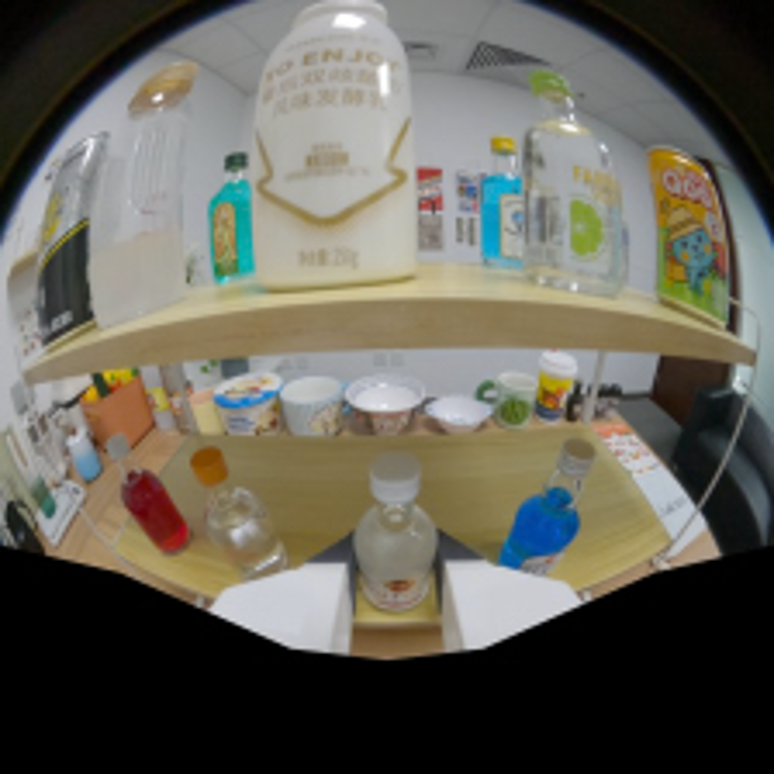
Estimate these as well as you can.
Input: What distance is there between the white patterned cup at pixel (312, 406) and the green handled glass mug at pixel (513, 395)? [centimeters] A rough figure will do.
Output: Approx. 37 cm.
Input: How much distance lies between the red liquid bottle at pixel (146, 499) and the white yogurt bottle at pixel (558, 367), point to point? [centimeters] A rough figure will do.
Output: Approx. 64 cm.
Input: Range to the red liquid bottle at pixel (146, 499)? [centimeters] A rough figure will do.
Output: Approx. 14 cm.
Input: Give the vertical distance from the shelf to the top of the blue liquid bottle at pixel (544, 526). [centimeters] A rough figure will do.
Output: Approx. 10 cm.
